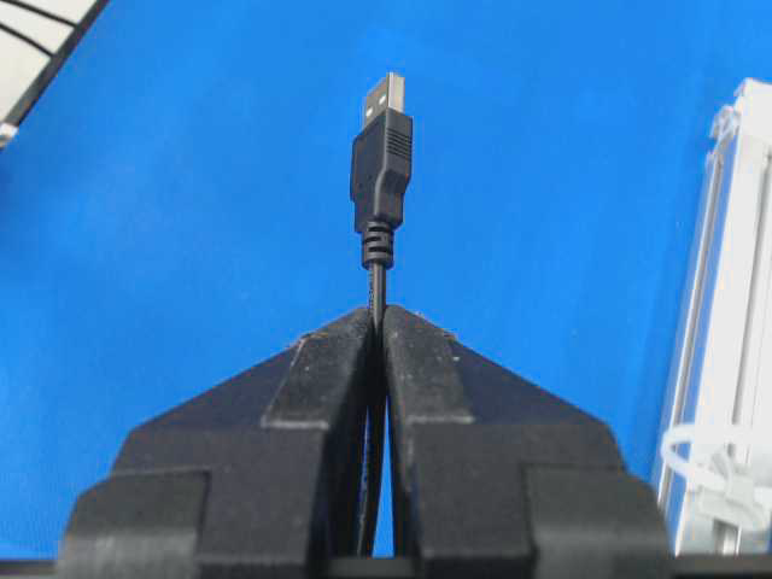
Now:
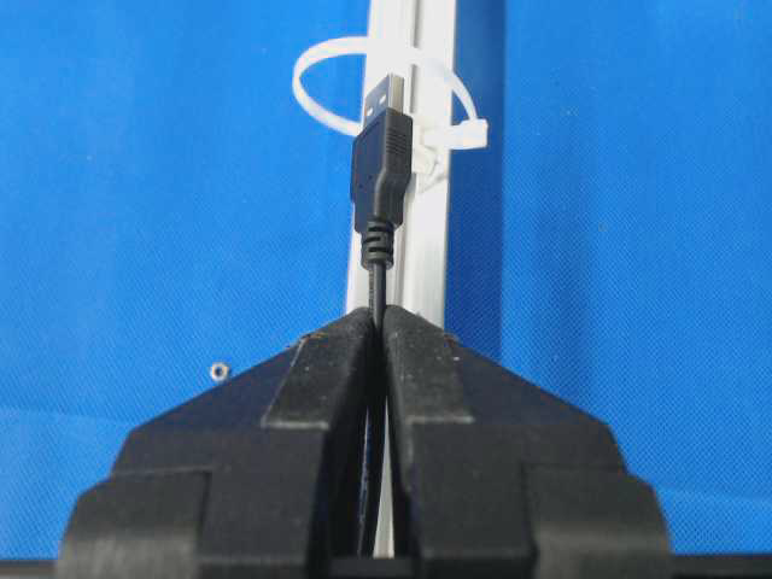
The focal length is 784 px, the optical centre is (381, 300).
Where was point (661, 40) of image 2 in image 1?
out of view
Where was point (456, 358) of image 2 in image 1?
on the gripper
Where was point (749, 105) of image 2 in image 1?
out of view
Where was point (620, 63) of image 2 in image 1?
out of view
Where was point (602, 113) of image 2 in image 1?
out of view
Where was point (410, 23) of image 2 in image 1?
[739, 356]
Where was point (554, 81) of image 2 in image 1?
out of view
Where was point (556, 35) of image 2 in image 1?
out of view
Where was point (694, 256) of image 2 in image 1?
out of view
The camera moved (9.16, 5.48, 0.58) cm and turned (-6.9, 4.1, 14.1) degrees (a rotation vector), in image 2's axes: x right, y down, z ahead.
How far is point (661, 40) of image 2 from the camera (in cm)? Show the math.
In image 1: out of view, so can't triangulate
Depth ≈ 30.3 cm
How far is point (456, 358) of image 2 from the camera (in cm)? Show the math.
In image 1: it moves with the camera, so can't triangulate
Depth ≈ 11.9 cm
